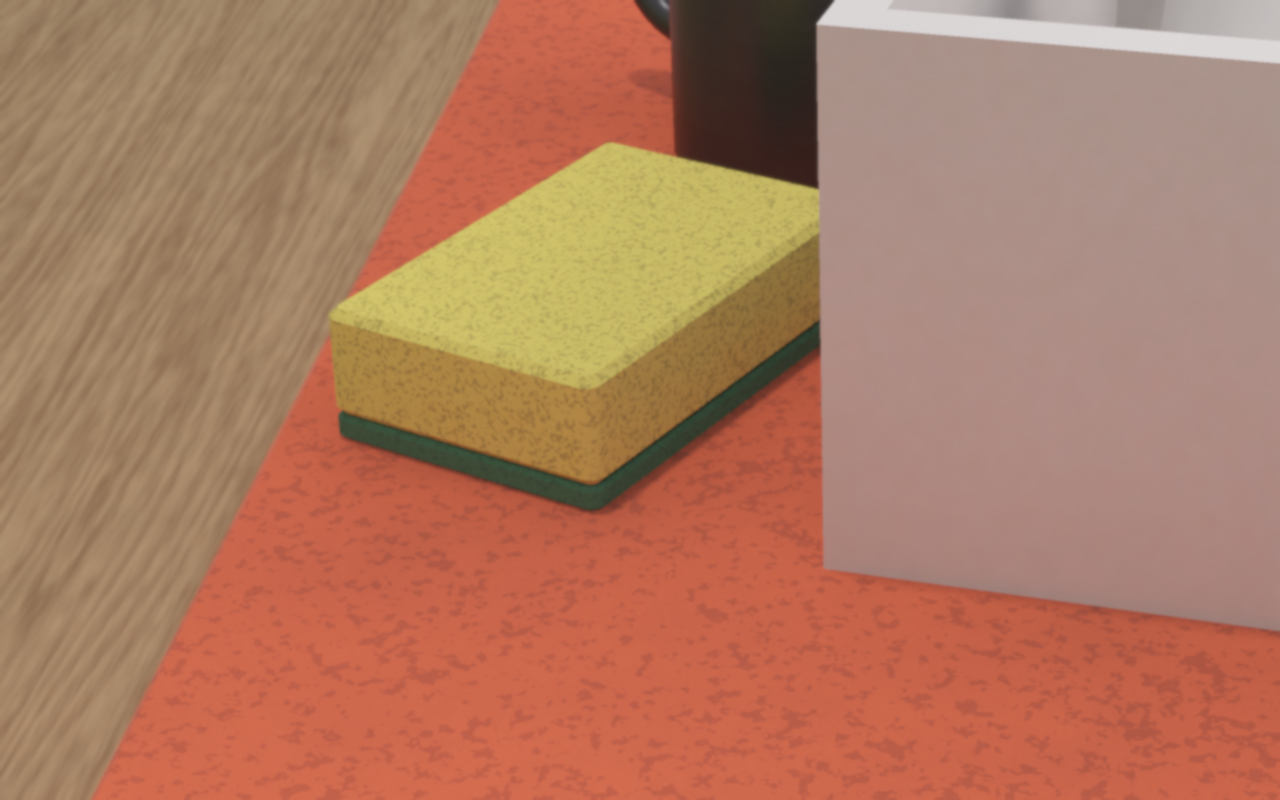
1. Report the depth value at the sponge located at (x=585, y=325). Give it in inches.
27.6 inches, roughly.
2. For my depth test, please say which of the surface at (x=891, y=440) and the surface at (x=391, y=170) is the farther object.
I think the surface at (x=391, y=170).
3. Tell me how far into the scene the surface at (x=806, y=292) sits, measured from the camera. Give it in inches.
29.3 inches or so.
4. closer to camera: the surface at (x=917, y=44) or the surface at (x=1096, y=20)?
It looks like the surface at (x=917, y=44) is nearer.
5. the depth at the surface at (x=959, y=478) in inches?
Roughly 25.5 inches from the viewpoint.
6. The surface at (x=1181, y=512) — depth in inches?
I'd estimate 24.9 inches.
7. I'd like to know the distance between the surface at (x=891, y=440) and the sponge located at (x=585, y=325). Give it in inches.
Roughly 3.4 inches.
